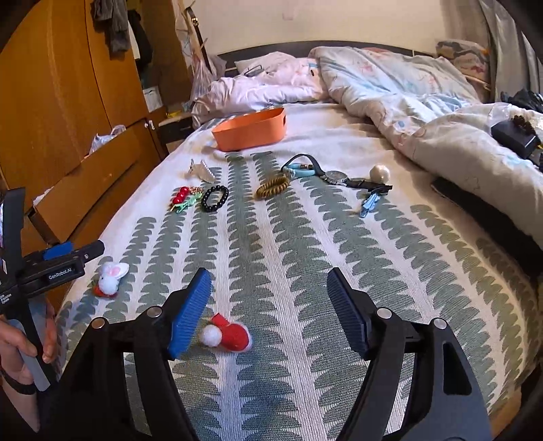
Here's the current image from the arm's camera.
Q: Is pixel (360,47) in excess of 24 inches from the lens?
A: yep
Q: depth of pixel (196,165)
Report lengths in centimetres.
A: It's about 45.3 centimetres away.
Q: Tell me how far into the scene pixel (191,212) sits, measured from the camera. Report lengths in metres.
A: About 0.356 metres from the camera.
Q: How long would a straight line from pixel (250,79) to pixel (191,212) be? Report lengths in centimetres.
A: 90.7 centimetres or so.
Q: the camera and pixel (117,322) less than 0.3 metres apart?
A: yep
